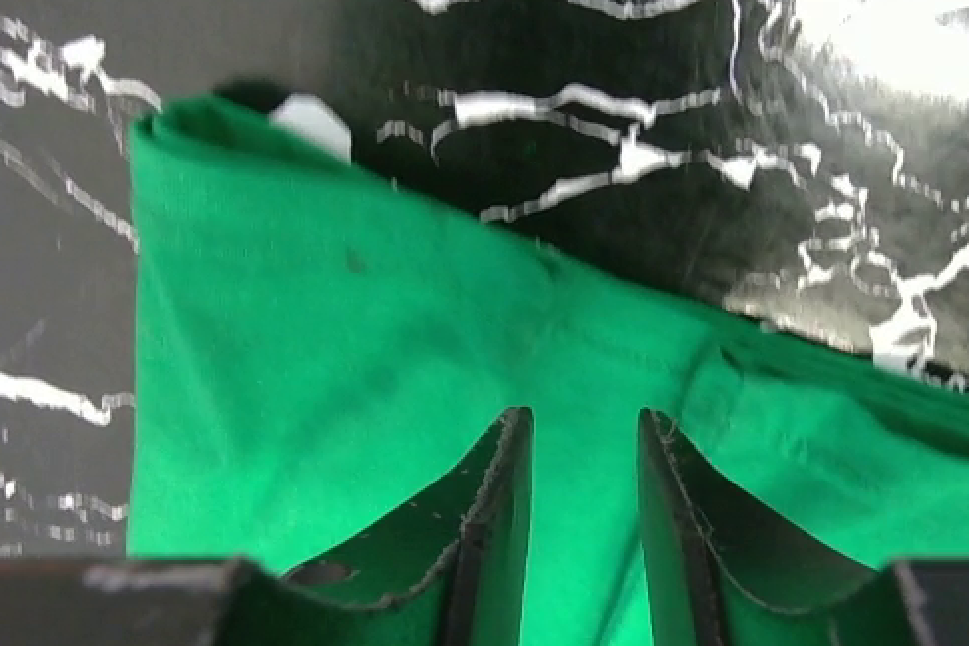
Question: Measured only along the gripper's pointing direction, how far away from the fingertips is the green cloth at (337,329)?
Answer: Around 31 millimetres forward.

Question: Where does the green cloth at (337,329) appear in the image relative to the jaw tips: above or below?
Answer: The green cloth at (337,329) appears above the jaw tips in the image.

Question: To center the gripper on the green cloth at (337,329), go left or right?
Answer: Left for the green cloth at (337,329).

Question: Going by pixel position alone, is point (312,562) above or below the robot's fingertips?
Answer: In the picture, point (312,562) is below the robot's fingertips.

